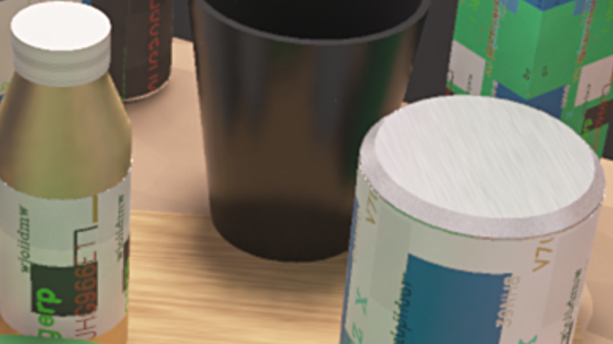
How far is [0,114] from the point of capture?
1.775 ft

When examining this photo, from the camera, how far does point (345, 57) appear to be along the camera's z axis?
0.581 m

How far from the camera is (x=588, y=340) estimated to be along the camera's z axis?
24.39 inches

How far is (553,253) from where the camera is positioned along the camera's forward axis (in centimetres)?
49.5

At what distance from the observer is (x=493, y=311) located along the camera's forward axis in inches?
19.70

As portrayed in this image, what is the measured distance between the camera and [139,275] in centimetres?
63.0

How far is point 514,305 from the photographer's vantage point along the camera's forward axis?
50.0 cm
